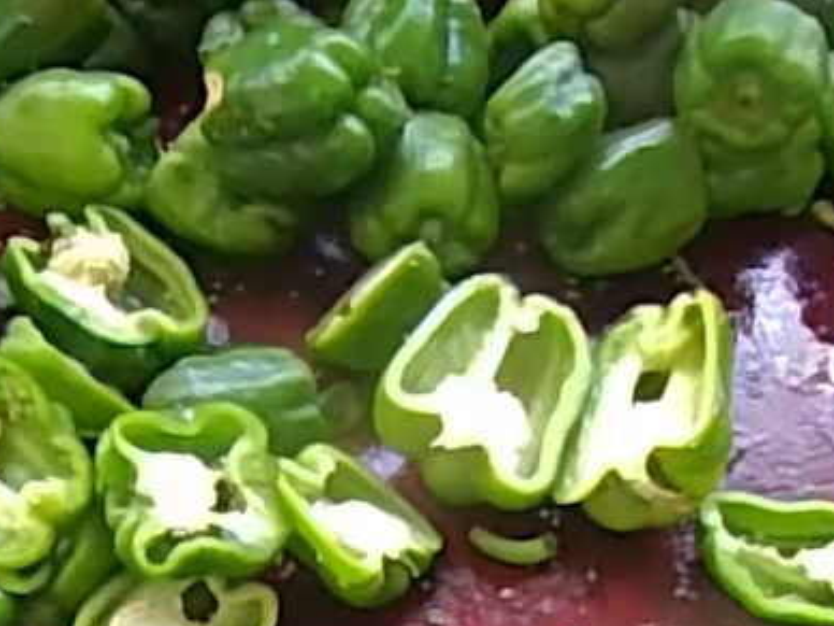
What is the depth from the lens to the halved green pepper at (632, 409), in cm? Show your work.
Edges: (696, 289), (625, 531)
True span across the line of sight: about 12.1 cm
Span in pixels = sqrt((696 - 625)^2 + (531 - 289)^2) = 252 px
Focal length: about 1350 px
Distance from the camera = focal length * true span / span in pixels = 1350 * 12.1 / 252 = 64.8 cm
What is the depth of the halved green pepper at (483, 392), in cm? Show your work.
Edges: (538, 294), (446, 503)
True span across the line of sight: about 11.2 cm
Span in pixels = sqrt((538 - 446)^2 + (503 - 294)^2) = 228 px
Distance from the camera = focal length * true span / span in pixels = 1350 * 11.2 / 228 = 66.3 cm
